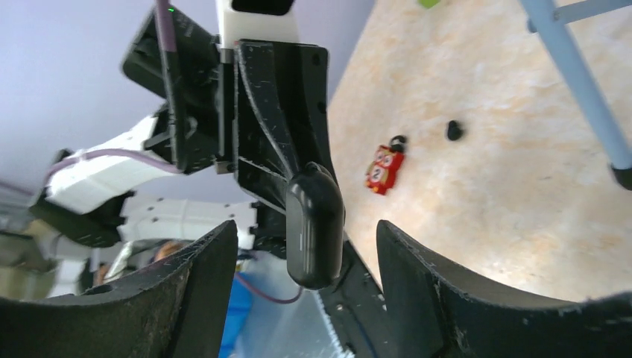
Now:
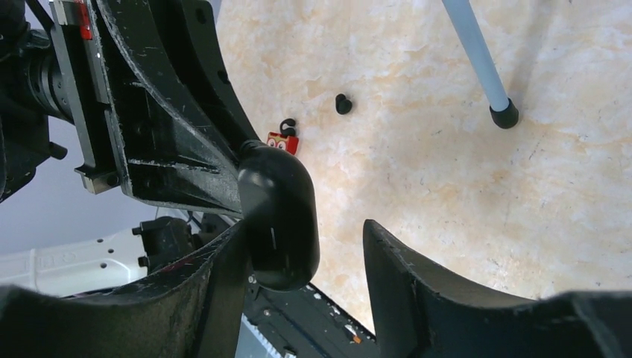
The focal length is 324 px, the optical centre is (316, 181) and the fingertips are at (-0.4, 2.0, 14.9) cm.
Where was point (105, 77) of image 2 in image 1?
[236, 98]
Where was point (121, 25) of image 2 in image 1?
[248, 66]
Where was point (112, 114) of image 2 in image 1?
[235, 123]
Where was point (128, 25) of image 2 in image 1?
[253, 66]
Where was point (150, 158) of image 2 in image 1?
[251, 158]
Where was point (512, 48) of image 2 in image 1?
out of view
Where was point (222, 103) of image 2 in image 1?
[311, 128]
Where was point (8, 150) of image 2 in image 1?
[193, 136]
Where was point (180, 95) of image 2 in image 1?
[275, 118]
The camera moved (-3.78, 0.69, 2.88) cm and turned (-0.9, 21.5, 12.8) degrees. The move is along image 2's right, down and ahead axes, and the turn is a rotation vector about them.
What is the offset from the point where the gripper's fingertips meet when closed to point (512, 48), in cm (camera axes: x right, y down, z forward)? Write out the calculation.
In image 1: out of view, so can't triangulate
Estimated depth ≈ 28.4 cm
Right of the camera ≈ 17.5 cm
Down from the camera ≈ -11.8 cm
Offset = (right, down, depth) − fingertips = (17.5, -11.8, 28.4) − (-0.4, 2.0, 14.9) = (17.9, -13.8, 13.5) cm
Would the fingertips close on that exact spot? no
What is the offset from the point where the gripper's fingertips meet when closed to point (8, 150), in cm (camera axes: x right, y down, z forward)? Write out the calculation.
In image 1: (193, 136)
Lens distortion: too large to triangulate
Estimated depth ≈ 20.0 cm
Right of the camera ≈ -19.3 cm
Down from the camera ≈ -1.9 cm
Offset = (right, down, depth) − fingertips = (-19.3, -1.9, 20.0) − (-0.4, 2.0, 14.9) = (-18.9, -3.9, 5.1) cm
Would the fingertips close on that exact spot? no
